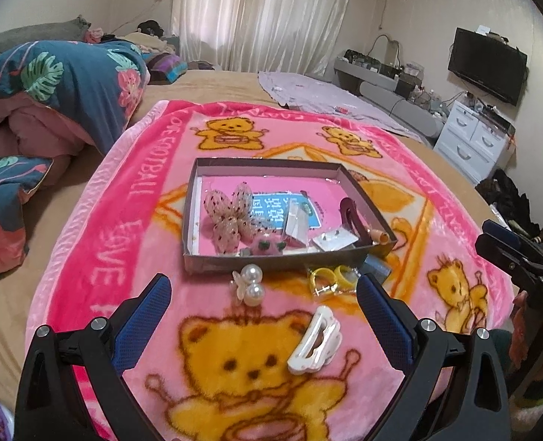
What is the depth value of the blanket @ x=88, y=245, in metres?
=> 0.255
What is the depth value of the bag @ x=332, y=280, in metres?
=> 0.279
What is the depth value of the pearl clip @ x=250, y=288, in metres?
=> 0.236
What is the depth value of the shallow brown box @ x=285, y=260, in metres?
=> 0.269
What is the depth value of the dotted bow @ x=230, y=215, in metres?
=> 0.315
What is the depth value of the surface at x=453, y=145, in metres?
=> 1.257
